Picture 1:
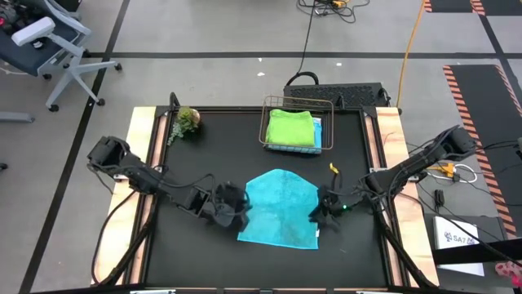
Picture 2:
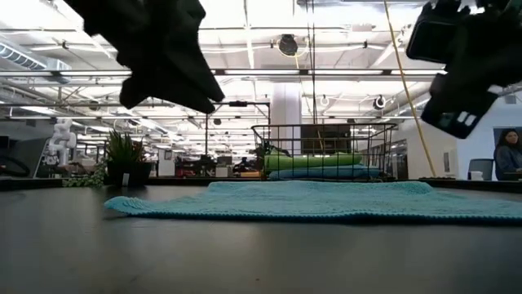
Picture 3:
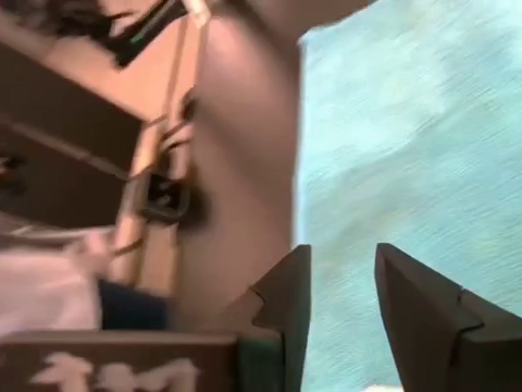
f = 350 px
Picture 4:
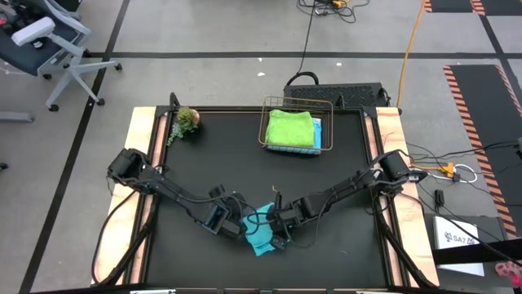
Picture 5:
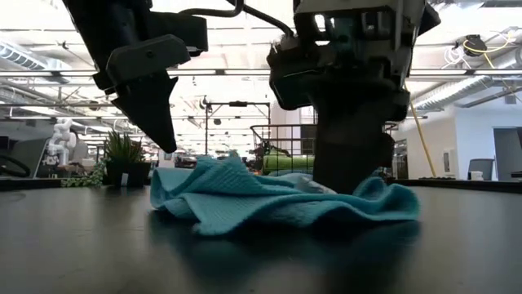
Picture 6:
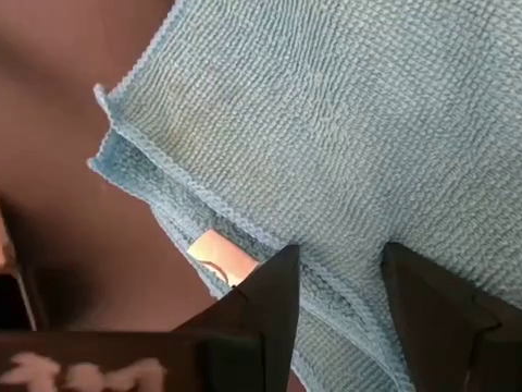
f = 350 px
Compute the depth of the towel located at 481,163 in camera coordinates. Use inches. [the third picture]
About 7.4 inches.

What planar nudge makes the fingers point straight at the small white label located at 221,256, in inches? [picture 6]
1.6 inches left, 0.2 inches down.

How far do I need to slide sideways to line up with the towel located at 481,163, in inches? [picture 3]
3.2 inches right.

